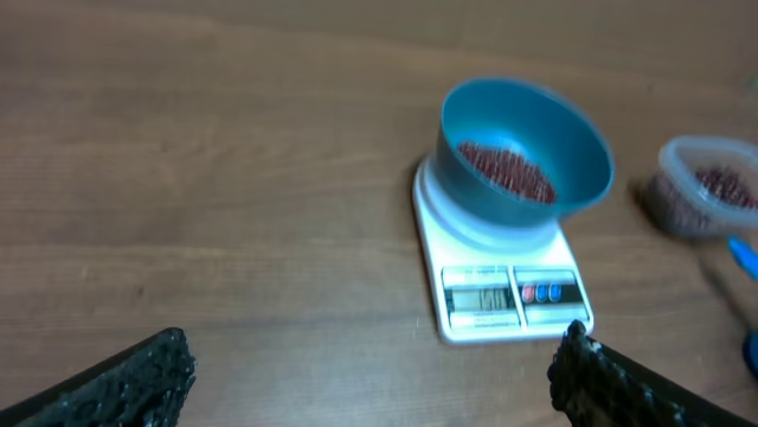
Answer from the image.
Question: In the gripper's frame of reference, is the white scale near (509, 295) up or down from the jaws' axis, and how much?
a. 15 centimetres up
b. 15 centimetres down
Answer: b

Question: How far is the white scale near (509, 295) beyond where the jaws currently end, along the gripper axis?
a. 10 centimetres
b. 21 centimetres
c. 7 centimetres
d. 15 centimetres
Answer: b

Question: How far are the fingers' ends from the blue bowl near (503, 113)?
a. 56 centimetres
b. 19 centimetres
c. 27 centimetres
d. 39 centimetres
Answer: d

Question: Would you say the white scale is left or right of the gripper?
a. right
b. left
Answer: a

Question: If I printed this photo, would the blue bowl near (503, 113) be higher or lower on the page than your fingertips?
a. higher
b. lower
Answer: a

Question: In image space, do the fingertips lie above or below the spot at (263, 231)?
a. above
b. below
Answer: b

